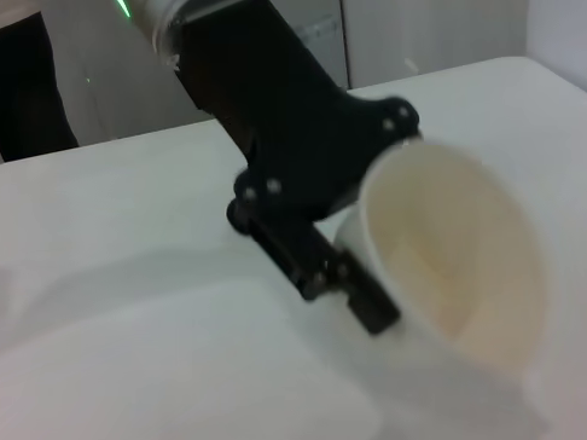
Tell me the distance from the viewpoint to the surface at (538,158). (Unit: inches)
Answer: The surface at (538,158) sits about 25.4 inches away.
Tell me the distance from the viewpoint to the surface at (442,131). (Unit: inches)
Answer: The surface at (442,131) sits about 28.0 inches away.
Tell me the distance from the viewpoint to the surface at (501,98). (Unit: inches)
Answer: The surface at (501,98) sits about 29.9 inches away.
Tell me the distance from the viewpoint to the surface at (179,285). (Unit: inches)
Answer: The surface at (179,285) sits about 21.3 inches away.
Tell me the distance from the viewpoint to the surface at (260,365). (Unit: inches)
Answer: The surface at (260,365) sits about 18.2 inches away.
